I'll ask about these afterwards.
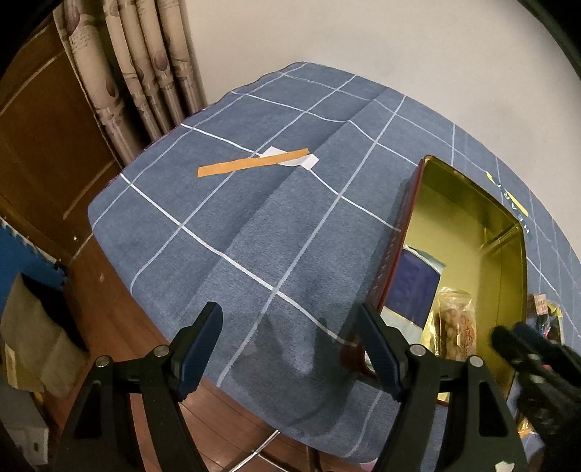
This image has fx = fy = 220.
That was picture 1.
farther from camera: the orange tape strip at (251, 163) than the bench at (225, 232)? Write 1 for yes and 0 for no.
1

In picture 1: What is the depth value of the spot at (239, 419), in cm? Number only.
56.1

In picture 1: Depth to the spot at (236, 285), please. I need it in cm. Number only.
18.0

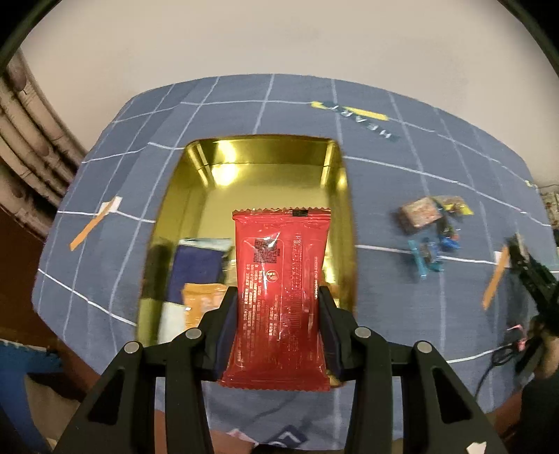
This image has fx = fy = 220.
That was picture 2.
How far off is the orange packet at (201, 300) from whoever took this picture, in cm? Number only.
16.7

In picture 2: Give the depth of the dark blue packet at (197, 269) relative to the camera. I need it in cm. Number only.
19.4

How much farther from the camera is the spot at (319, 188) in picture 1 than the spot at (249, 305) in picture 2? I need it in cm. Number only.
11.8

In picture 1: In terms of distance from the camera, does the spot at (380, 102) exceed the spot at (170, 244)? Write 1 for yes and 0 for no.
1

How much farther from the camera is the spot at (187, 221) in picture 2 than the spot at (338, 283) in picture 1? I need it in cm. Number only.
4.1

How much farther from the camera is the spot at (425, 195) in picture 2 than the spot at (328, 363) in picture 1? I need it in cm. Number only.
8.0

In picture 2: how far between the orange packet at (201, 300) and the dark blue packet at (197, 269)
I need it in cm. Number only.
3.8

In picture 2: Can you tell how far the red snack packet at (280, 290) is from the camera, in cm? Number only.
11.4

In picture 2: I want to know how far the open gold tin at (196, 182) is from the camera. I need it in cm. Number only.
24.9

